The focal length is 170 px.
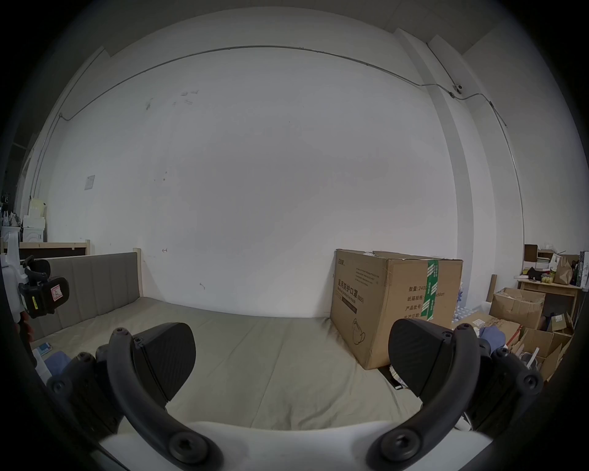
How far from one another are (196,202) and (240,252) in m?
0.488

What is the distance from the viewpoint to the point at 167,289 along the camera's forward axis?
106.3cm

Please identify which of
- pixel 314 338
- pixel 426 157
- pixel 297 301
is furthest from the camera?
pixel 426 157

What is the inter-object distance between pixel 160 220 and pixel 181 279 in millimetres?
475

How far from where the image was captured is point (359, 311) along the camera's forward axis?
0.753 metres

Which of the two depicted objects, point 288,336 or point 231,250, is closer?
point 288,336

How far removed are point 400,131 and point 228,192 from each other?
1.612 meters

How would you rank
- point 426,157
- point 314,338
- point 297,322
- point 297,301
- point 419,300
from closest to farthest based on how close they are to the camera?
point 419,300, point 314,338, point 297,322, point 297,301, point 426,157

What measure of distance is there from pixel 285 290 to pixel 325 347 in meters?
0.489

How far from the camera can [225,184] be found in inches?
44.28

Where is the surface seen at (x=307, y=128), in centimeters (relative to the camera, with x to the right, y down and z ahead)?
(9.9, -82.9, 118.6)

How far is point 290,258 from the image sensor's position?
1159 mm

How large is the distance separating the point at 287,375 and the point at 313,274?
70.8 centimetres

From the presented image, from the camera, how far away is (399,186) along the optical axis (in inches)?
48.88

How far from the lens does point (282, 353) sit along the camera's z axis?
701 millimetres

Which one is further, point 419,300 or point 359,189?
point 359,189

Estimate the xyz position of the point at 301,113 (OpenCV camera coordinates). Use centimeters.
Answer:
(5.7, -99.1, 118.5)

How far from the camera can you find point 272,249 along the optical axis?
3.771 ft

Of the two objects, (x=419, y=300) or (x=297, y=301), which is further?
(x=297, y=301)

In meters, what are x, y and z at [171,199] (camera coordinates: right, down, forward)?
(-0.930, -0.273, 1.082)

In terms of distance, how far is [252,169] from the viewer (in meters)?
1.145

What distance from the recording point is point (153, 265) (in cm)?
105.5

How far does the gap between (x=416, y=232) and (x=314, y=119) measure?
125.4cm
